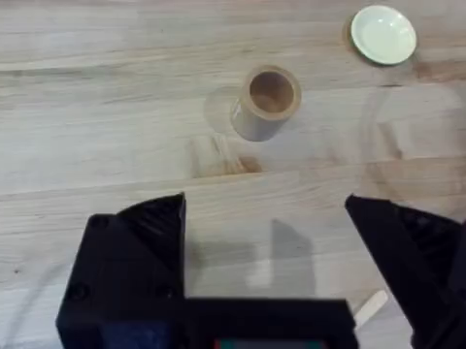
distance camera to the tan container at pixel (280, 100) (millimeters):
360
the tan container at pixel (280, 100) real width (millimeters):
52
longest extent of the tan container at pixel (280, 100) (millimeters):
77
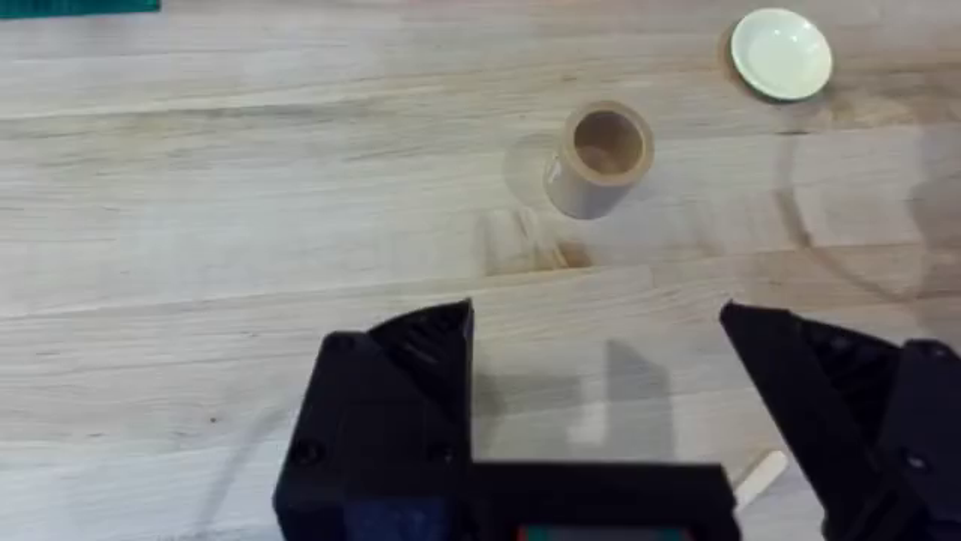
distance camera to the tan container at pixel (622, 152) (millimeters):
357
